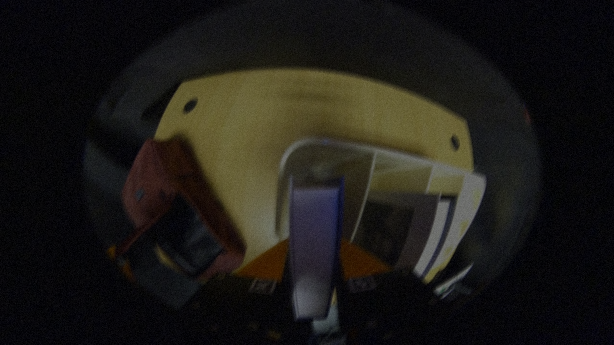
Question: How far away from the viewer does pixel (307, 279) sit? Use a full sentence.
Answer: Pixel (307, 279) is at a depth of 9.6 centimetres.

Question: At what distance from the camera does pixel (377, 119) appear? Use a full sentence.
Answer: The distance from the camera to pixel (377, 119) comes out to 31.8 centimetres.

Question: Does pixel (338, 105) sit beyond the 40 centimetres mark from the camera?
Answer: no

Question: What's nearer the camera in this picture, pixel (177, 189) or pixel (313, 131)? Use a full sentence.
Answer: In the comparison between pixel (177, 189) and pixel (313, 131), the closer to the camera is pixel (177, 189).

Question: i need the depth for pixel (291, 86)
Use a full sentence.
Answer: Measured from the camera, pixel (291, 86) is 31.3 centimetres away.

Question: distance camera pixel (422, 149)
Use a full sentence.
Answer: Seen from the camera, pixel (422, 149) lies at a depth of 32.0 centimetres.

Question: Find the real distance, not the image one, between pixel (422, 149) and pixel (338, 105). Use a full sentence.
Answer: Measured point to point, pixel (422, 149) and pixel (338, 105) are 25.8 centimetres apart.

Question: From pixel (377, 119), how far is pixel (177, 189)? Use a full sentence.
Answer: The direct distance between pixel (377, 119) and pixel (177, 189) works out to 45.0 centimetres.

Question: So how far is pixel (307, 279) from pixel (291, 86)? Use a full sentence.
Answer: The direct distance between pixel (307, 279) and pixel (291, 86) works out to 40.8 centimetres.

